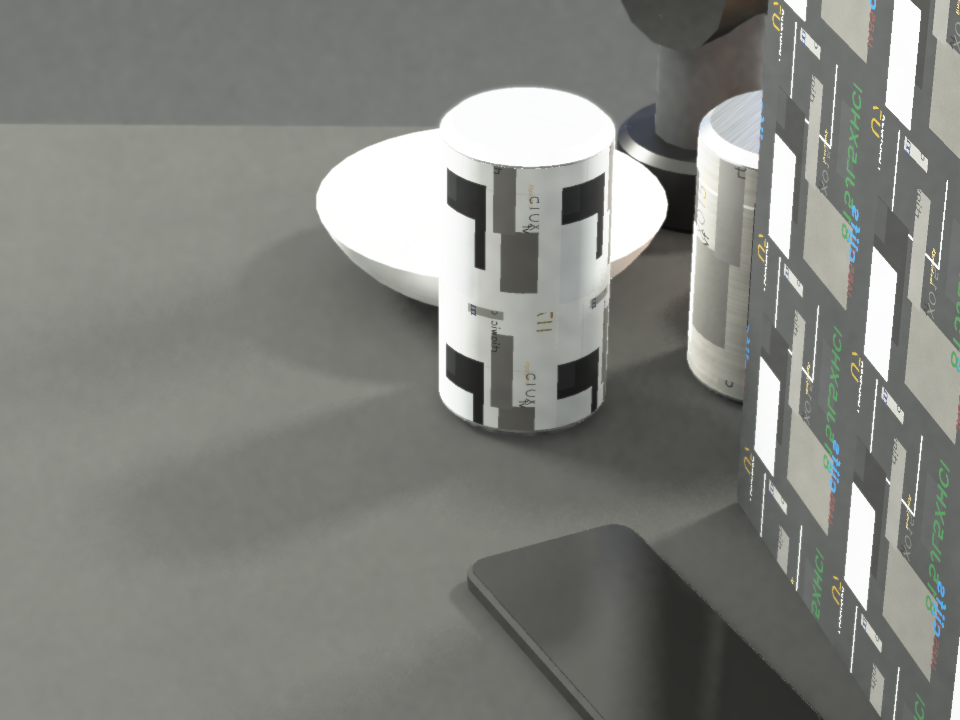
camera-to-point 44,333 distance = 1.178 m
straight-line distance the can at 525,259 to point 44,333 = 0.228 m
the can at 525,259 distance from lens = 1.067 m
